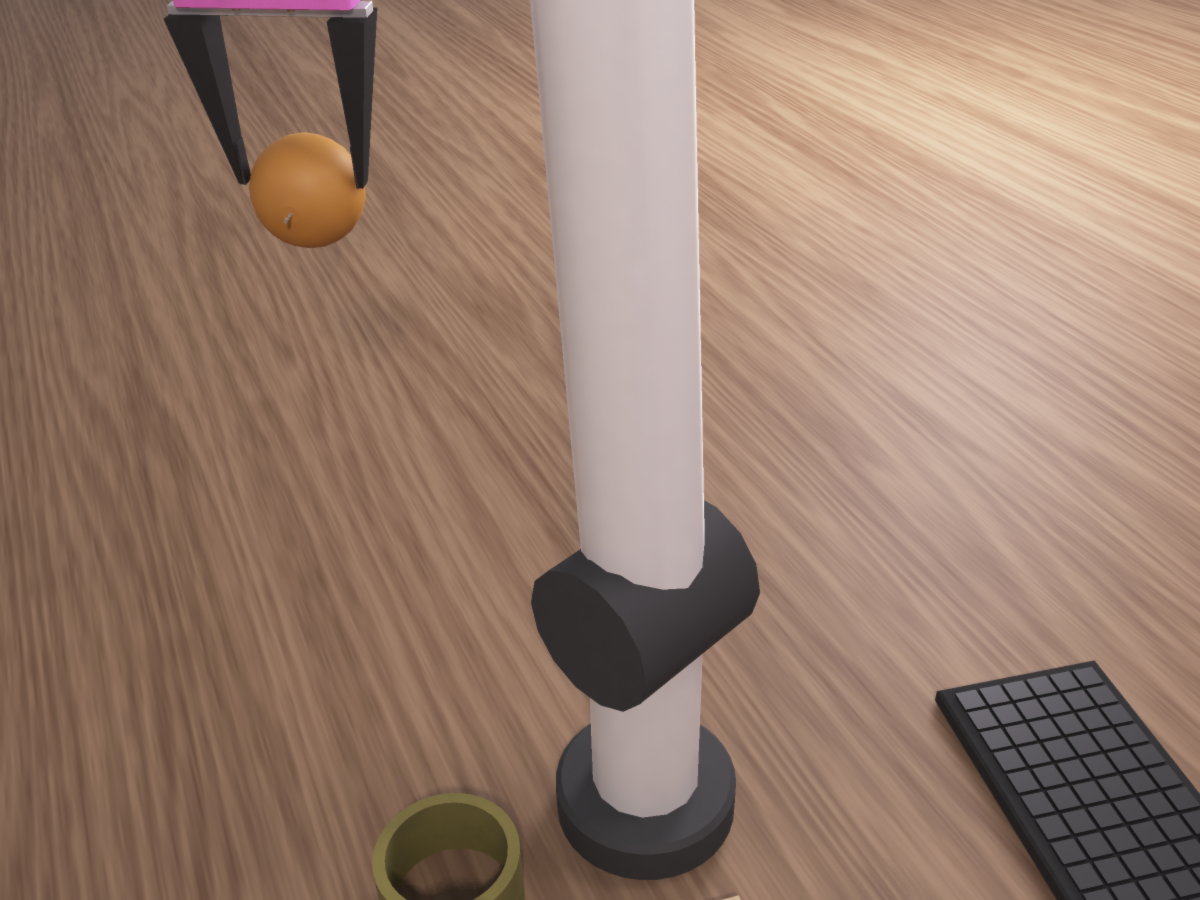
Depth order question: does pixel column 1165, row 557 come after pixel column 741, row 551 going away from the camera?
=> Yes
Camera distance of pixel column 925, row 57 in mm? A rough figure will do.
=> 2127 millimeters
So how far away from us is pixel column 1091, row 668 in this picture in mm? A rough figure will do.
=> 884 millimeters
How far apart are pixel column 1165, row 557 and pixel column 741, row 551 in real space, point to point in mm? A rough figure will do.
=> 517 millimeters
What's the depth of pixel column 1064, row 647 in this frame in mm? A rough figure will do.
=> 926 millimeters
what's the real distance pixel column 1064, row 647 to pixel column 1091, row 668
(in mm) A rough figure will do.
=> 43 millimeters
What's the distance to pixel column 1118, row 722 from the camera position in mm? A rough figure will do.
=> 841 millimeters
need distance pixel column 925, row 57 to pixel column 1118, row 748
(in mm) A rough figure will do.
=> 1610 millimeters
